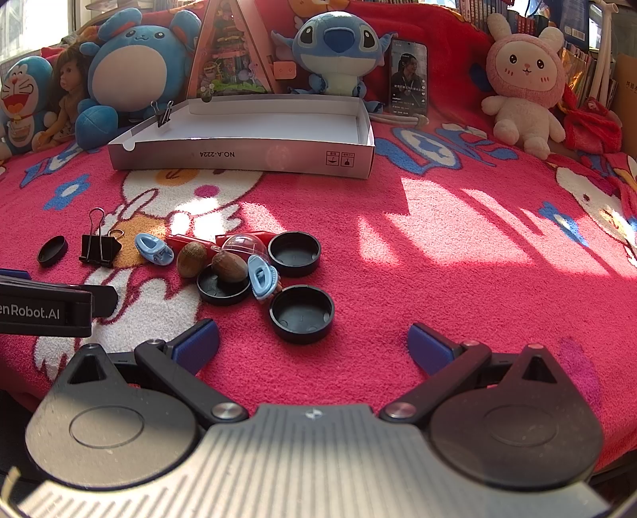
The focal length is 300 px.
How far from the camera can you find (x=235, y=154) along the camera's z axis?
27.3 cm

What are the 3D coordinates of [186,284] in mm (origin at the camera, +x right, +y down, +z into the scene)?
(-81, 19, 174)

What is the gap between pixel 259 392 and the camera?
126 millimetres

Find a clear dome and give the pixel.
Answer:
(245, 244)

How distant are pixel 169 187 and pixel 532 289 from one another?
0.327 metres

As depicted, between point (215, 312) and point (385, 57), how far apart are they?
0.540 metres

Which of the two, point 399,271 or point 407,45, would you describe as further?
point 407,45

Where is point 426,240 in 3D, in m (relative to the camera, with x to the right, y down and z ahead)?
(0.085, -0.011, 0.217)

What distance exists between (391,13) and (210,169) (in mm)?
491

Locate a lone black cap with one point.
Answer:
(53, 250)

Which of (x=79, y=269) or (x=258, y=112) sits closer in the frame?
(x=79, y=269)

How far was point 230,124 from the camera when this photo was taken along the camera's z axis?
1.326 ft

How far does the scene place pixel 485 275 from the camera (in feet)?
0.612

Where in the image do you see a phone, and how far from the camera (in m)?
(408, 76), 0.472 m

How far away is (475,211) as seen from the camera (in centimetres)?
24.7

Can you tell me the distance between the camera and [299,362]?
14.0cm

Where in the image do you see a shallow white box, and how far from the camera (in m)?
(247, 157), 0.275 m

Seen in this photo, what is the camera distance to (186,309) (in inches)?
6.27

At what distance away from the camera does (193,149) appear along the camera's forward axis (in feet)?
0.890

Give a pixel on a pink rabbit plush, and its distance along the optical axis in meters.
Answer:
(526, 84), 0.371 meters

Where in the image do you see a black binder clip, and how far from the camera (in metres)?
[100,248], 0.176 metres

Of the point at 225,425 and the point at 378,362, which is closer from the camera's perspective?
the point at 225,425

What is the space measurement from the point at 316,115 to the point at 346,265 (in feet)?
1.089
